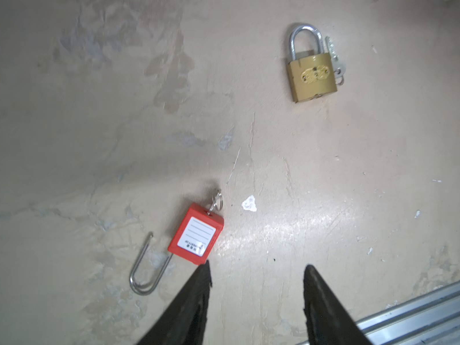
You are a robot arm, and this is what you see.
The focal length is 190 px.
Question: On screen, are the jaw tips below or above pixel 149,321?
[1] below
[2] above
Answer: 2

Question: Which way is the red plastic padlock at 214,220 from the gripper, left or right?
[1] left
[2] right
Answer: 1

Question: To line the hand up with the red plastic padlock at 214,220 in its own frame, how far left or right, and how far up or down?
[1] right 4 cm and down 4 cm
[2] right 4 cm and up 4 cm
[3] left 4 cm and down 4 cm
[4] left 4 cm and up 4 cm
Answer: 3

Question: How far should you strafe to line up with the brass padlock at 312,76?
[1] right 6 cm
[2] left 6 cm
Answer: 1

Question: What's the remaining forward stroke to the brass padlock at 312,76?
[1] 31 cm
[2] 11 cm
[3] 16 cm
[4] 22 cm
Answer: 3

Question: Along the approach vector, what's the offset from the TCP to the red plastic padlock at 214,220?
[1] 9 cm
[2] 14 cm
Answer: 1

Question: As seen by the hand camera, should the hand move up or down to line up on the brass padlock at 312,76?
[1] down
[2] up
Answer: 2

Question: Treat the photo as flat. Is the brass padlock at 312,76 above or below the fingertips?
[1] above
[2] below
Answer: 1

